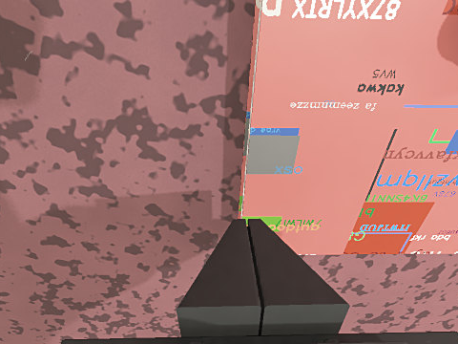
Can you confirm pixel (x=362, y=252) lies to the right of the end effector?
yes
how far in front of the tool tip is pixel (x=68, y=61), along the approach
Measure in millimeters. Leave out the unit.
29
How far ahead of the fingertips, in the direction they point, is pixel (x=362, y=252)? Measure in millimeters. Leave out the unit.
17
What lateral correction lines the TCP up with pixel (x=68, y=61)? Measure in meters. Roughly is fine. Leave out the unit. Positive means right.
-0.07
